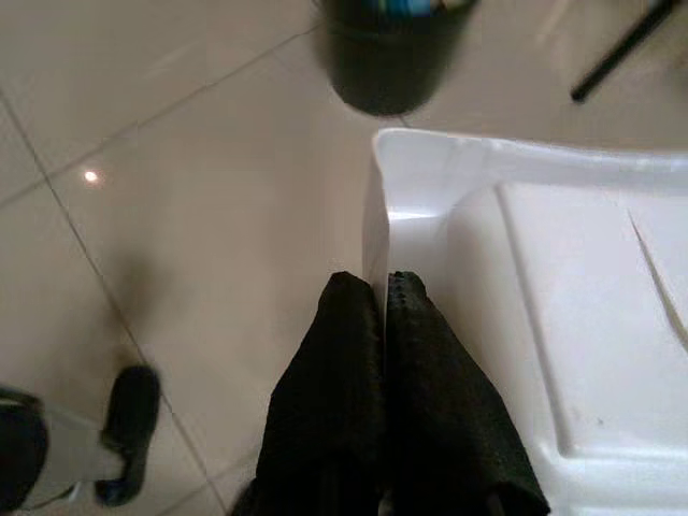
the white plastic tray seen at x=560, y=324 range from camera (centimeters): 9.2
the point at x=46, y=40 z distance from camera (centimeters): 83.5
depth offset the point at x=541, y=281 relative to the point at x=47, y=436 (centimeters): -25.3
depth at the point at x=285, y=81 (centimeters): 82.1
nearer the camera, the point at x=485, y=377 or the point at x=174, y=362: point at x=485, y=377
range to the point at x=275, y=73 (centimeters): 82.4
